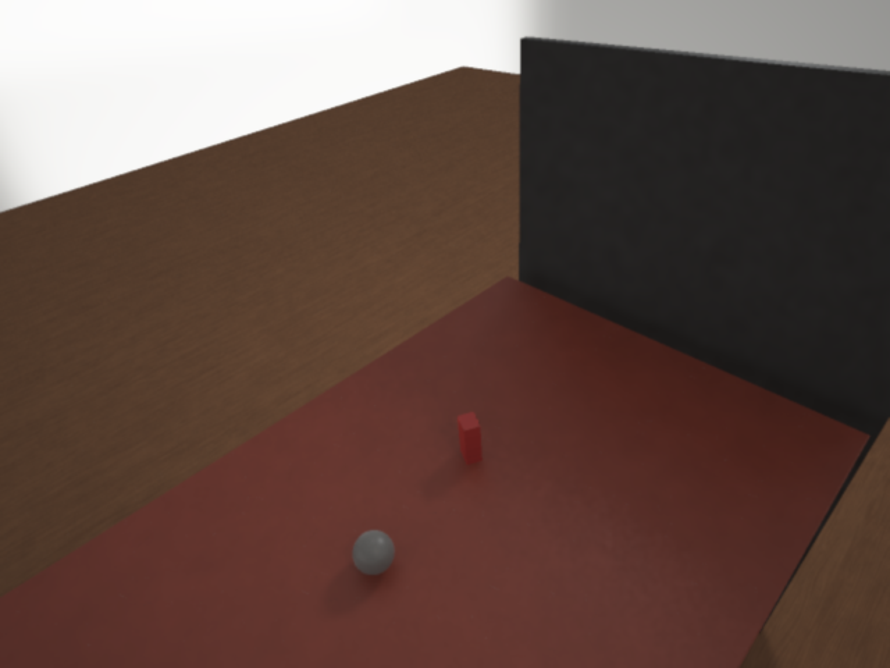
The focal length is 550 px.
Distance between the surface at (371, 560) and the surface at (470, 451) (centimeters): 23.0
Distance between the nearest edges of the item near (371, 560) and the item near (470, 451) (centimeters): 17.9
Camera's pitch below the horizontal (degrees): 38
